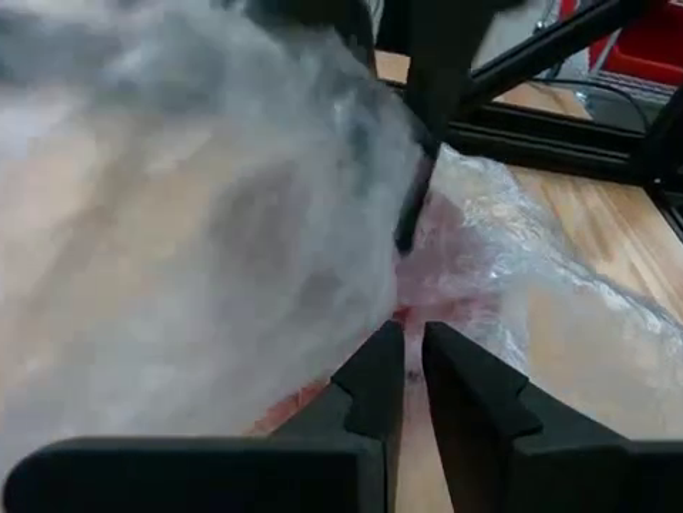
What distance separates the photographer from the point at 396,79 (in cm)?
44.7

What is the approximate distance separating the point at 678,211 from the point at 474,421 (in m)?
0.446

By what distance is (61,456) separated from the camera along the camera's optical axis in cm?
3.6

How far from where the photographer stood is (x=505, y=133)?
0.390 meters

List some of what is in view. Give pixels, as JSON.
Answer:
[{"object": "bubble wrap", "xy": [413, 318]}]

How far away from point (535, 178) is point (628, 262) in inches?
3.98

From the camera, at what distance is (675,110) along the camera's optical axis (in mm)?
364

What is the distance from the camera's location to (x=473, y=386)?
70mm

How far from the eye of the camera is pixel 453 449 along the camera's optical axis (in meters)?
0.080

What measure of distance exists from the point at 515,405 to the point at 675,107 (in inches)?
16.48

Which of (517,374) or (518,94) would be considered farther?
(518,94)

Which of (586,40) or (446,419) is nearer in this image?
(446,419)

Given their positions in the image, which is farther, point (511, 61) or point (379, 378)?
point (511, 61)

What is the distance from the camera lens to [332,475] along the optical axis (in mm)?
35

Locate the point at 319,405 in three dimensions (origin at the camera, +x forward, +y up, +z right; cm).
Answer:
(6.6, -2.1, -0.3)

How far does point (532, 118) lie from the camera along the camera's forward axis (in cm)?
41.0

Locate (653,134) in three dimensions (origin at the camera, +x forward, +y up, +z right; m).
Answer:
(0.383, 0.107, 0.273)
